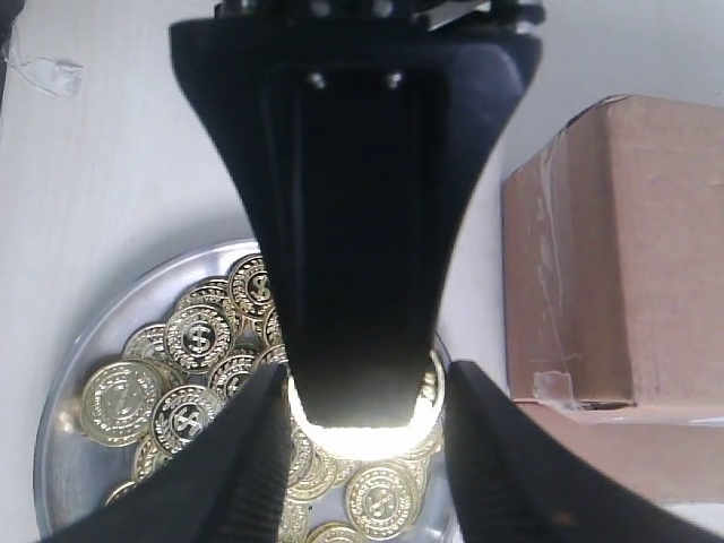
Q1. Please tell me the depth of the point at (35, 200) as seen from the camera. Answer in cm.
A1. About 28.5 cm

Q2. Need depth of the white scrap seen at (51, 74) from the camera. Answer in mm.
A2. About 300 mm

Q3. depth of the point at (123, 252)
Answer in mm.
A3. About 288 mm

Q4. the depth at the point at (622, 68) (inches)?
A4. About 15.0 in

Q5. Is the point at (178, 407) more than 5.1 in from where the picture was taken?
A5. Yes

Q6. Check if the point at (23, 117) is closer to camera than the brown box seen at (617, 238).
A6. No

